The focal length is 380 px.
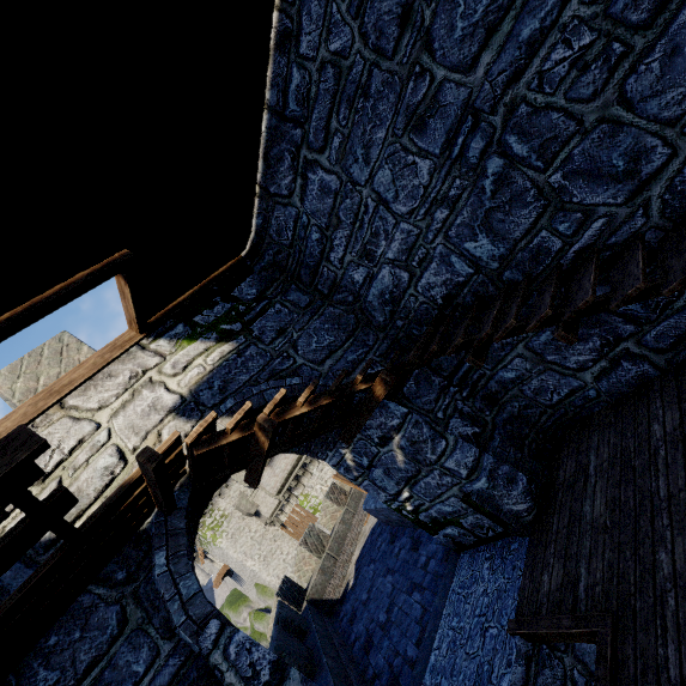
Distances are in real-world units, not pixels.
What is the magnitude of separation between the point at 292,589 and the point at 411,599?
22.0 feet

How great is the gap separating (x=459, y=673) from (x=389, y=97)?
6.99 meters

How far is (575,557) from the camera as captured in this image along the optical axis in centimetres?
408

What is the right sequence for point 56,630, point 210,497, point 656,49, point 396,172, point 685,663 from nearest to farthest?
point 685,663
point 656,49
point 56,630
point 396,172
point 210,497

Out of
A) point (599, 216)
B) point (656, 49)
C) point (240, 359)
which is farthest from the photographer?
point (240, 359)

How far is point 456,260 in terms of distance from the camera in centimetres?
501

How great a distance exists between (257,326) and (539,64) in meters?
4.47

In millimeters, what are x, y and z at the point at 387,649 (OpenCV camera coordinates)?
(868, 5954, 7207)

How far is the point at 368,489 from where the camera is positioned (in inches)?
266

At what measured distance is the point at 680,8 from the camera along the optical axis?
289cm

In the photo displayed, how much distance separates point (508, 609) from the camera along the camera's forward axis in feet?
15.1

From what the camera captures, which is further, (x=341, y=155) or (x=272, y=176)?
(x=272, y=176)

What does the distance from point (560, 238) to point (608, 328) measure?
1310mm

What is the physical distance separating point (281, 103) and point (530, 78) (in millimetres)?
2867

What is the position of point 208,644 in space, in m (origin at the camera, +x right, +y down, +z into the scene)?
(-1.21, 2.72, 3.39)

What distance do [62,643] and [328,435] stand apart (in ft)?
12.4

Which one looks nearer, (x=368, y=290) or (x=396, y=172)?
(x=396, y=172)

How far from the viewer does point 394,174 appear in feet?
15.5

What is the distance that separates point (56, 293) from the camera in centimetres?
373

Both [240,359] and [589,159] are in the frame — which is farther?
[240,359]

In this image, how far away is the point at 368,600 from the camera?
10005mm

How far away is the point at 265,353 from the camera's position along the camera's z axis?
220 inches

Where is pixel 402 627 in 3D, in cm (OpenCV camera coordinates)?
(115, 544, 709)
